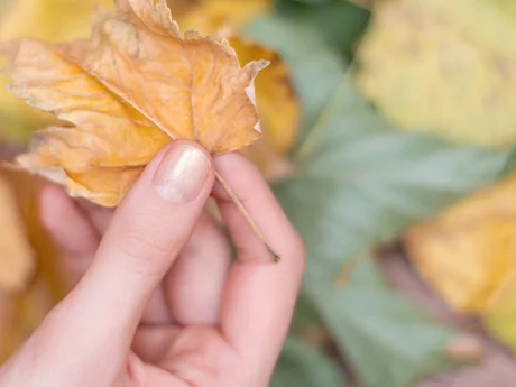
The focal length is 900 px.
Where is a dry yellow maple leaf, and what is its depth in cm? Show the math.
Position in the image: (131, 97)
Opposite edges: (33, 106), (266, 63)
Size in pixels = sqrt((266 - 33)**2 + (106 - 63)**2) = 237 px
True size ~ 5.2 cm
Depth = focal length * true size / size in pixels = 900 * 5.2 / 237 = 19.7 cm
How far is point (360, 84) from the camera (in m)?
0.290
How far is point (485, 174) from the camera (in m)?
0.280
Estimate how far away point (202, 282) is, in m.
0.241
